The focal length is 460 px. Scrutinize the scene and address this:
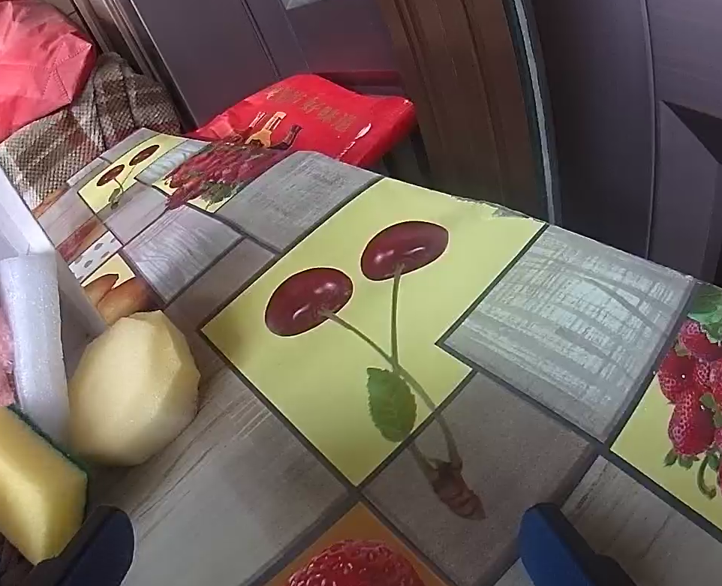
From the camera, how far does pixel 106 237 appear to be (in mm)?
341

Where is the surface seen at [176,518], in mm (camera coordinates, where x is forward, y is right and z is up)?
(135, -63, -75)

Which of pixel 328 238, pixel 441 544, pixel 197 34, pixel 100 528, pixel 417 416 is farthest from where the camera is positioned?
pixel 197 34

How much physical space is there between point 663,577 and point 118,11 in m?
0.898

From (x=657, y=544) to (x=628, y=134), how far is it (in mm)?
357

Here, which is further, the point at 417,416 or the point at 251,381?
the point at 251,381

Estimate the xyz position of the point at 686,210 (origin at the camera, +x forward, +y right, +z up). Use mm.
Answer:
(333, 287, 87)

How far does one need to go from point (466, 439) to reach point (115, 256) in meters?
0.286

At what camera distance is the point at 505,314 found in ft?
0.504

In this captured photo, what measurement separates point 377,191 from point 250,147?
16.9 centimetres

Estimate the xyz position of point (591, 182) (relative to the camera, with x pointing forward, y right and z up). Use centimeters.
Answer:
(37.7, 20.7, 10.7)

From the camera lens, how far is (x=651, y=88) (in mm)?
295

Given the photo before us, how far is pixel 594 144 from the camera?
359 mm

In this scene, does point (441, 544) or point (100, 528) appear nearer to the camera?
point (100, 528)

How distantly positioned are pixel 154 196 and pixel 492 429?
338 mm

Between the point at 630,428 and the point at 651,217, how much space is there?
0.341m

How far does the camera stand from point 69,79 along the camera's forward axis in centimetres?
53.3

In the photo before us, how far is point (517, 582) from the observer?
9.4 cm

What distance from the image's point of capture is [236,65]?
0.714m

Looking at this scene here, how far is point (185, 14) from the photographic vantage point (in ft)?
2.044

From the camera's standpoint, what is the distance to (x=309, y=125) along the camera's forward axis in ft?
2.023

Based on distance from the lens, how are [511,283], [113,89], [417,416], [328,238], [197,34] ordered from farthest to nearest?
[197,34] → [113,89] → [328,238] → [511,283] → [417,416]

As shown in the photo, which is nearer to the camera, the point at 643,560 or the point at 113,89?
the point at 643,560
